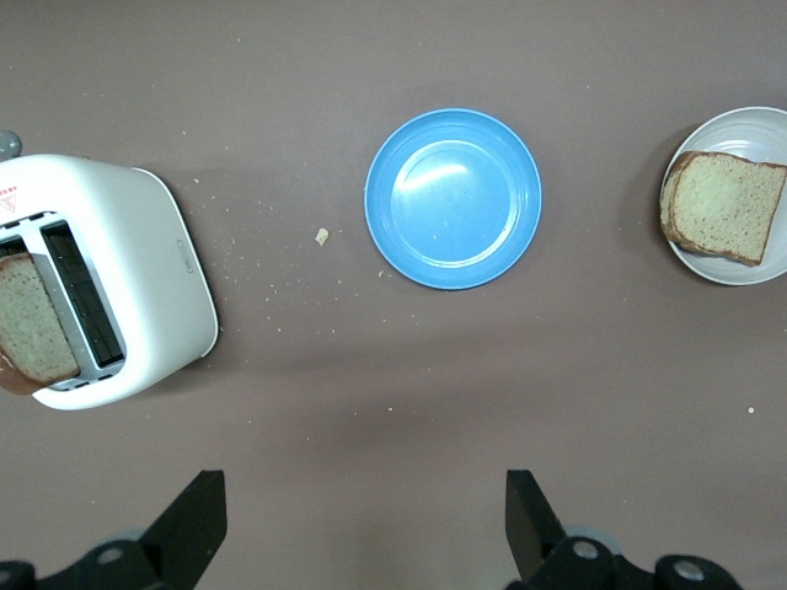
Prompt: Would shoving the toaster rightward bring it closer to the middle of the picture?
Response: yes

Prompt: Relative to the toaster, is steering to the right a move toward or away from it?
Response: away from

